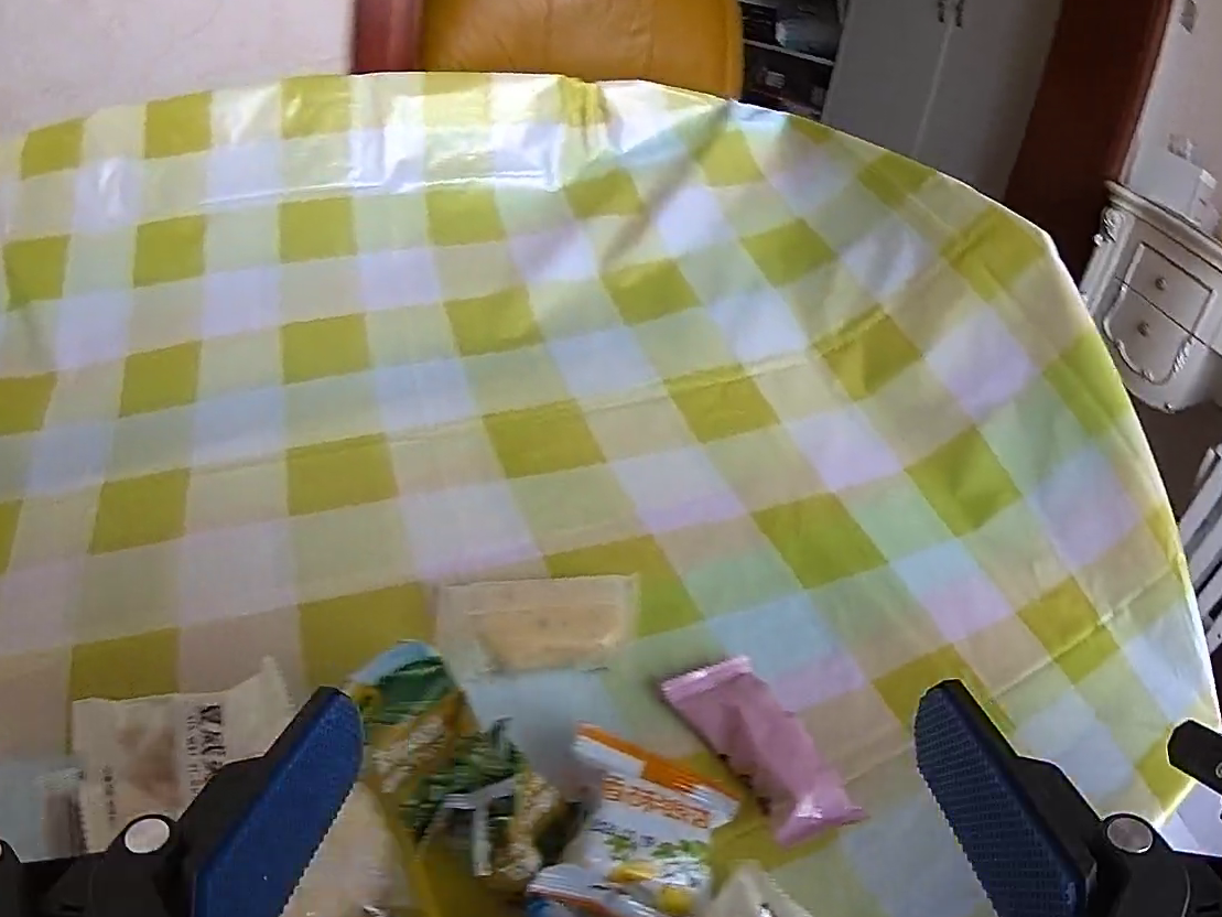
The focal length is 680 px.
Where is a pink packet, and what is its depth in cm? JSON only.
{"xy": [765, 752], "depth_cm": 22.8}
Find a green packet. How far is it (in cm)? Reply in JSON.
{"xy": [445, 763], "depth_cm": 17.6}
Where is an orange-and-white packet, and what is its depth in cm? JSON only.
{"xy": [644, 834], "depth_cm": 19.0}
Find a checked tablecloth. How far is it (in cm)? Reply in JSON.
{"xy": [528, 388], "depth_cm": 40.1}
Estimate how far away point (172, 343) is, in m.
0.360
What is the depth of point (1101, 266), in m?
1.169
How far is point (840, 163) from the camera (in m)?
0.486
